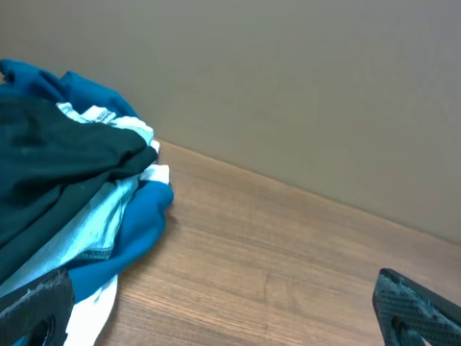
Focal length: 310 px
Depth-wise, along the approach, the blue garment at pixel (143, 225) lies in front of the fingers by 20.8 centimeters.
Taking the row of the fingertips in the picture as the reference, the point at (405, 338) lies below it.
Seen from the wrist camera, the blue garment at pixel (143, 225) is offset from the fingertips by 8.9 centimeters to the left.
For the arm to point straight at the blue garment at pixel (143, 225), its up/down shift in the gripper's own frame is 12.7 centimeters down.
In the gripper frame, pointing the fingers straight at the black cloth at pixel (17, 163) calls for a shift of 21.4 centimeters to the left and 5.9 centimeters down.
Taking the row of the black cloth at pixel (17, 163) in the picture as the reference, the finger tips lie below it.
